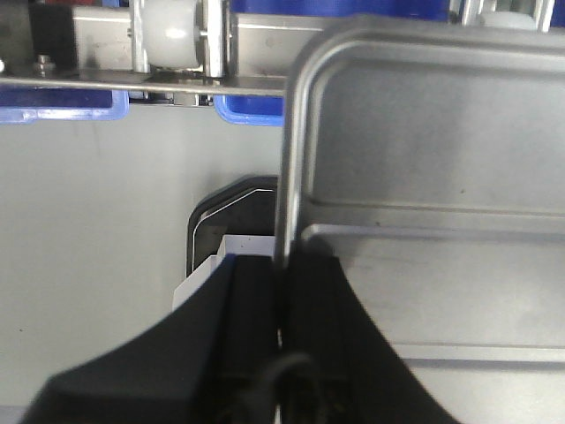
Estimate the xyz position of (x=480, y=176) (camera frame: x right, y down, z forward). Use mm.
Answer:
(55, -4, 116)

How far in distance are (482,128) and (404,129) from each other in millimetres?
20

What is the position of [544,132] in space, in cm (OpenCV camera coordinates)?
(7.0, -1.5, 11.5)

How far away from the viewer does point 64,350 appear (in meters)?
1.037

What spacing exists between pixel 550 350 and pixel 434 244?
2.26 inches

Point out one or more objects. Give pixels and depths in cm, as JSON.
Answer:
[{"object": "pale roller", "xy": [173, 35], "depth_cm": 19.6}]

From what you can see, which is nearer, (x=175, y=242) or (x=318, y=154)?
(x=318, y=154)

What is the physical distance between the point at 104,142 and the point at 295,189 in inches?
35.27

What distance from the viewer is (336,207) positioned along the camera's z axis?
4.54 inches

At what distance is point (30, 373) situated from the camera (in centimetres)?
108.4

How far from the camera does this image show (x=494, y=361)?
0.136m

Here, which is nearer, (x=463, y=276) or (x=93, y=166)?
(x=463, y=276)

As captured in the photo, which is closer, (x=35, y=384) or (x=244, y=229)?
(x=244, y=229)

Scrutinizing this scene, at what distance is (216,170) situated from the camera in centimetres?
96.5

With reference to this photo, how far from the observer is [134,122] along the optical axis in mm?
934

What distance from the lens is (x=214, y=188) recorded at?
96.7cm

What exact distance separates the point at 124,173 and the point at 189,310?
3.006 ft

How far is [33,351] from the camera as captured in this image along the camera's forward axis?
3.508ft
